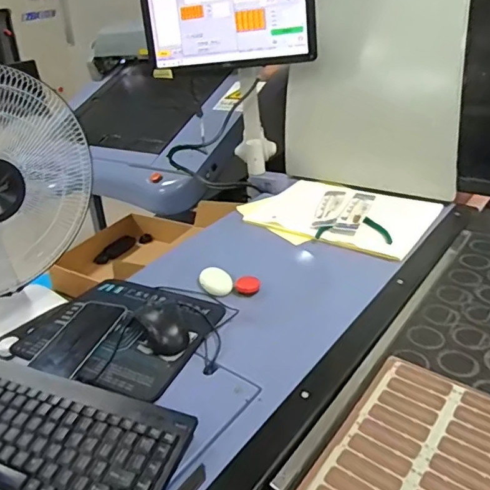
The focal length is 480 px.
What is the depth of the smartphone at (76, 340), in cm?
69.1
